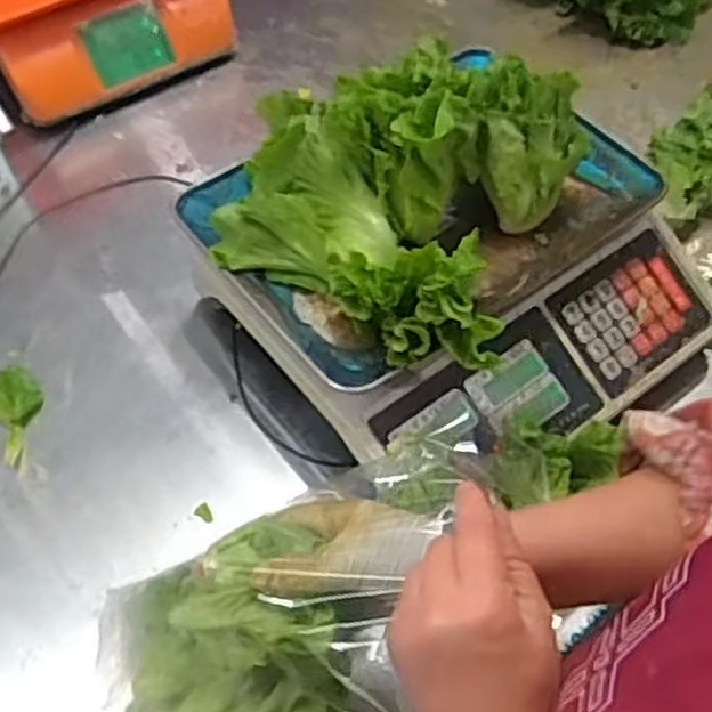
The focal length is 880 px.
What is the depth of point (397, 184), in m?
0.569
